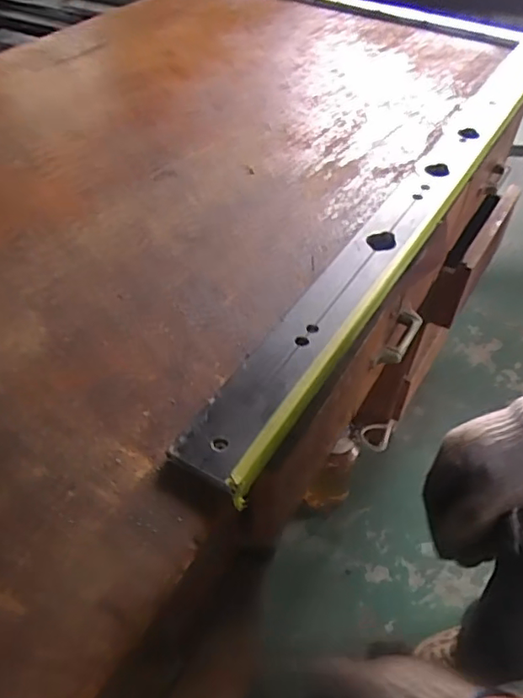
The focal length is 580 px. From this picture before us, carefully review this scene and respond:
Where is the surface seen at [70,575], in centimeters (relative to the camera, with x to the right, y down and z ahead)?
(-9.8, 11.6, 29.1)

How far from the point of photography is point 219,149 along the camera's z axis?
2.033 feet

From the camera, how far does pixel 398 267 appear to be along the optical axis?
46.8 cm

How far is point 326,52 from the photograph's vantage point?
32.59 inches

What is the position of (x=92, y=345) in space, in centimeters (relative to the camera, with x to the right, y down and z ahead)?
(-12.0, -0.3, 41.0)

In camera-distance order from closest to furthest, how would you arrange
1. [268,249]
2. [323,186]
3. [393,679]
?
1. [393,679]
2. [268,249]
3. [323,186]

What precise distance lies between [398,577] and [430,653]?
0.523 ft

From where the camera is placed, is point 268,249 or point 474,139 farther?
point 474,139

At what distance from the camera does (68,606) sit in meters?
0.280

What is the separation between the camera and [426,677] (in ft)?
1.233

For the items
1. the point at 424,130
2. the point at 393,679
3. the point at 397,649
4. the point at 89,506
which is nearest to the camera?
the point at 89,506

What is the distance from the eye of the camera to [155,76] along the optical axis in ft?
2.452

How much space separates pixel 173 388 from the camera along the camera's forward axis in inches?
15.11

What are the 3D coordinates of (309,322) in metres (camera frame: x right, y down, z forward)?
(0.035, -0.019, 0.416)

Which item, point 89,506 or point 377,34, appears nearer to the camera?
point 89,506

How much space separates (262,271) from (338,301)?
3.11 inches

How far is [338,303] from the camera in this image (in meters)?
0.431

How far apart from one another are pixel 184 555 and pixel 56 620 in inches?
2.67

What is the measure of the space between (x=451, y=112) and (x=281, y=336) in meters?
0.453

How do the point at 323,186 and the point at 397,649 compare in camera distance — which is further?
the point at 397,649

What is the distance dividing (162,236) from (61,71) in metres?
0.402

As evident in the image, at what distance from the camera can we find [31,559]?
0.972 ft

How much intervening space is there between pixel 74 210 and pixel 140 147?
131 millimetres
